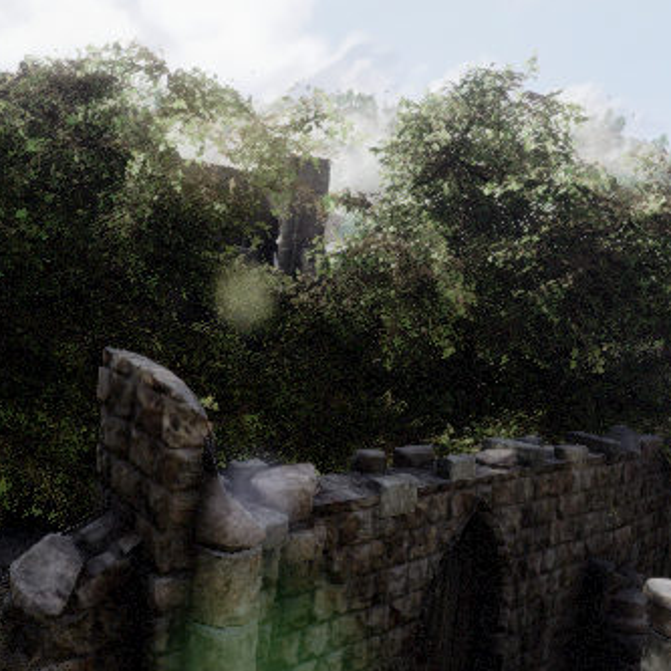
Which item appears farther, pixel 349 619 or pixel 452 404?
pixel 452 404

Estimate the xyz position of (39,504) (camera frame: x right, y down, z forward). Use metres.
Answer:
(-8.82, 5.08, 17.84)

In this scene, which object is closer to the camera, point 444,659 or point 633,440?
point 444,659

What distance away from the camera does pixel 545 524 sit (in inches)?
398

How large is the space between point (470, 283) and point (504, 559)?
13.8ft

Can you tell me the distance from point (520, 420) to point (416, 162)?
17.6 ft

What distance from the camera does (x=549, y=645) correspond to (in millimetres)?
10784

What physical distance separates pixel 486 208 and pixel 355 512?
807cm

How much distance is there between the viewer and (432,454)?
8793mm

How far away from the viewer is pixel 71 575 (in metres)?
4.70

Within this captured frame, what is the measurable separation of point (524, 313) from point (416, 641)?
23.2ft

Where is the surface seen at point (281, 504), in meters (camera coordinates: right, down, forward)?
(-0.55, 1.66, 6.10)

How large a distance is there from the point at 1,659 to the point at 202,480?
7.24ft

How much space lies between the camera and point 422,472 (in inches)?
329

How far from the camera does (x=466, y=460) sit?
8426mm

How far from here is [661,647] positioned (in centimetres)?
700

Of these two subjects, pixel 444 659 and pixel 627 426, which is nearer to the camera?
pixel 444 659

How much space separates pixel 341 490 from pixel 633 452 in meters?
7.08

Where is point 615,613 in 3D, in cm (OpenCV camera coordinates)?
(468, 479, 1136)

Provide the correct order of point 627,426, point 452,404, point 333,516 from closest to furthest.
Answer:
point 333,516 → point 627,426 → point 452,404

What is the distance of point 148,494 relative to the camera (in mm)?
4990

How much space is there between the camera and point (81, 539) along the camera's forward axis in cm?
519

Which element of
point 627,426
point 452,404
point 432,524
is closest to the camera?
point 432,524
